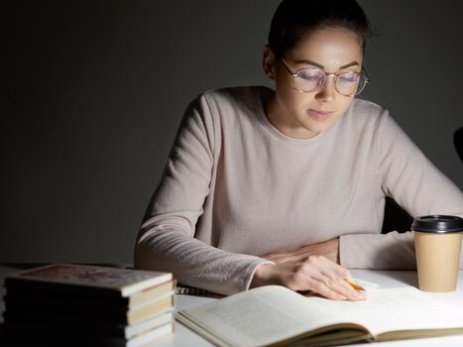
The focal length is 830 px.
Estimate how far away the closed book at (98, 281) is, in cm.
135.3
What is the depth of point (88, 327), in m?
1.327
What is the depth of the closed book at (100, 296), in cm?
133.0
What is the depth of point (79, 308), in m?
1.325
